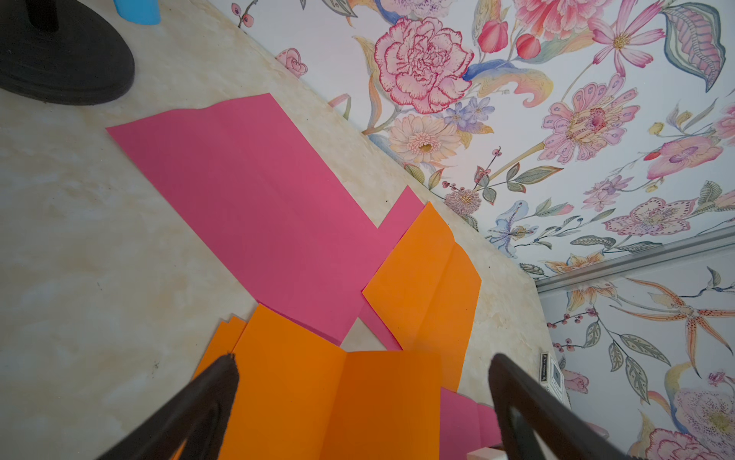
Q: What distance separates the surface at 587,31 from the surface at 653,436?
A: 30.8 in
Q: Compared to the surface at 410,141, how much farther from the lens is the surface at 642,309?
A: 5.7 in
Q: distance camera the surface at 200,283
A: 9.1 in
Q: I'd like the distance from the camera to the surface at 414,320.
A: 15.3 in
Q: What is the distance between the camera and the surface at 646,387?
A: 23.5 in
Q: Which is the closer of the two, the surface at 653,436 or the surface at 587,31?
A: the surface at 587,31
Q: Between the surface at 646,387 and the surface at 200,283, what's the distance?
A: 36.8 in
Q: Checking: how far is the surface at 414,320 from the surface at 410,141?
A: 12.4 in
